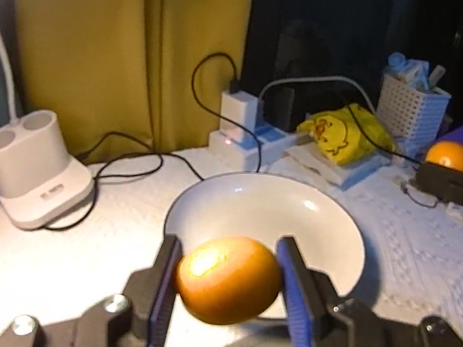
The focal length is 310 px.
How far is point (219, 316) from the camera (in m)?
0.092
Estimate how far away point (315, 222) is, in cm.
30.6
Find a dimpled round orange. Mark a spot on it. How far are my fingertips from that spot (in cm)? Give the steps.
Where the fingertips would meet: at (226, 249), depth ≈ 13.1 cm
Dimpled round orange: at (229, 280), depth ≈ 9.2 cm
Forward = object depth − fingertip depth = 9.2 − 13.1 = -3.9 cm
Right of the fingertips ≈ 0.1 cm
Down from the fingertips ≈ 0.0 cm
Straight-line distance = √(forward² + right² + down²) = √((-3.9)² + 0.1² + 0.0²) = 3.9 cm
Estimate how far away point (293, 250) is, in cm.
10.5
